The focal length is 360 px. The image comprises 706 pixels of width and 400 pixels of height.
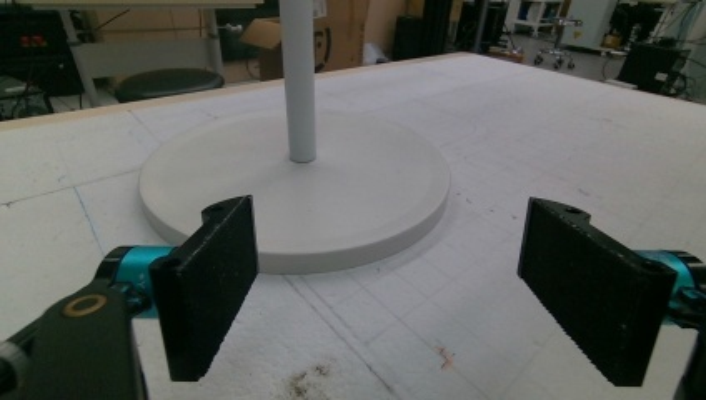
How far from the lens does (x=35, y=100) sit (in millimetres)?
1303

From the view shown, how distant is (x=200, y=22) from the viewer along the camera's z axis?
76.33 inches

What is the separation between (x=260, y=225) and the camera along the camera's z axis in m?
0.193

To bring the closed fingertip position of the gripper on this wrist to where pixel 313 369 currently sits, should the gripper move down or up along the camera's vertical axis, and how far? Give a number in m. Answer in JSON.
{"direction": "down", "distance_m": 0.057}

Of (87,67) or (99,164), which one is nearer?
(99,164)

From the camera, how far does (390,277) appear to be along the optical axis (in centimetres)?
18.2

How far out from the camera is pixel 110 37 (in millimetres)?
1946

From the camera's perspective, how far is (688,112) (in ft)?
1.507

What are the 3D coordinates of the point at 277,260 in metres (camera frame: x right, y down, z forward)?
(-0.037, 0.030, 0.176)

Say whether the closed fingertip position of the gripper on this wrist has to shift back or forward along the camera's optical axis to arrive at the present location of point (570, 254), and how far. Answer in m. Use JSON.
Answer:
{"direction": "back", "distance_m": 0.029}

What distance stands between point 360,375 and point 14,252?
0.604 feet

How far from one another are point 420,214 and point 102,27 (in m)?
2.371

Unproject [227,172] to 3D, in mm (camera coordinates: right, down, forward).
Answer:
(-84, -18, 240)

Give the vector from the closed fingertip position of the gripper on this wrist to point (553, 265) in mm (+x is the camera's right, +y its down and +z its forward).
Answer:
(41, 9, -23)

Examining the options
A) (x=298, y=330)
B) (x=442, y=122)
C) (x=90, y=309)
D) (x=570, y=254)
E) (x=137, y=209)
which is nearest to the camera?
(x=90, y=309)

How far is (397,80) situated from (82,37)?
209.4 cm

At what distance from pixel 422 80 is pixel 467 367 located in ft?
1.469

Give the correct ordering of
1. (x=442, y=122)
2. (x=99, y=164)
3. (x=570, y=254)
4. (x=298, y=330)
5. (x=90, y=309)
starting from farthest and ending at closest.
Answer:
(x=442, y=122) > (x=99, y=164) > (x=298, y=330) > (x=570, y=254) > (x=90, y=309)

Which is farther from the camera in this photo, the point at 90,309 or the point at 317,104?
the point at 317,104

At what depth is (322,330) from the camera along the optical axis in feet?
0.499

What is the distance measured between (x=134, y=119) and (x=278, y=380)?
0.308 metres

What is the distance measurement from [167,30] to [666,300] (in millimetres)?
2408

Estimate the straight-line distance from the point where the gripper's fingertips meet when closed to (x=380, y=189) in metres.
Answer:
0.120

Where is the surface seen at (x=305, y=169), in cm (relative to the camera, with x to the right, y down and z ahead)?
(-3.3, -2.1, 25.0)

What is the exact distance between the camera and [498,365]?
14.3 cm

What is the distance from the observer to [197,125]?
0.304m

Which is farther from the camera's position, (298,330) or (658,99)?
(658,99)
